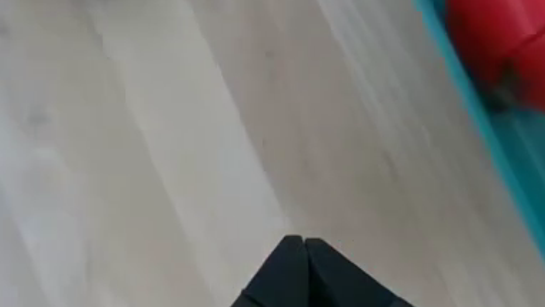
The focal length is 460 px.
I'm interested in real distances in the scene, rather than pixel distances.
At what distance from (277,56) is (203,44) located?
0.107ft

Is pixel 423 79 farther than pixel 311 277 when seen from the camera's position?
Yes

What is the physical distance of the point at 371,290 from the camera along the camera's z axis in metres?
0.076

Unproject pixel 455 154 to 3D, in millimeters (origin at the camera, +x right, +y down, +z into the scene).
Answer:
(63, 1, 160)

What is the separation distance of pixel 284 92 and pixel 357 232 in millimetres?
60

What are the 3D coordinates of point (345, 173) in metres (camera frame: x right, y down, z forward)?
(0.028, 0.008, 0.174)

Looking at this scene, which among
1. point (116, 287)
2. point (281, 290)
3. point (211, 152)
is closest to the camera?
point (281, 290)

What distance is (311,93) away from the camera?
0.177 metres

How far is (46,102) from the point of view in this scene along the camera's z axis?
221 mm

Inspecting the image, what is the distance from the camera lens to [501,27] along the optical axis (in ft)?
0.375

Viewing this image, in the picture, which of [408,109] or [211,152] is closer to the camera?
[408,109]

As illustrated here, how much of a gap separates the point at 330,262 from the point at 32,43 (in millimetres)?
197

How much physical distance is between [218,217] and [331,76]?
0.242 ft

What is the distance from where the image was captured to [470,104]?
0.514 feet

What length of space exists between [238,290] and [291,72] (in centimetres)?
9.2

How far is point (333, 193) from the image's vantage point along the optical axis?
0.176 m

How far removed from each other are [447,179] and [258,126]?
0.073m

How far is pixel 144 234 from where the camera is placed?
0.207 m

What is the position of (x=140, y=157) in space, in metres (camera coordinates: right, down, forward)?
(-0.059, 0.002, 0.205)

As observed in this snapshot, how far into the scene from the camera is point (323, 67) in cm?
17.5

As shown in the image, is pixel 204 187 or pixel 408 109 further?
pixel 204 187

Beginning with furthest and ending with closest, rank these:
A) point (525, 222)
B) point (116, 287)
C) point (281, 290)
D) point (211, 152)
point (116, 287), point (211, 152), point (525, 222), point (281, 290)

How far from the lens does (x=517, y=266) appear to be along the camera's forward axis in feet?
0.508
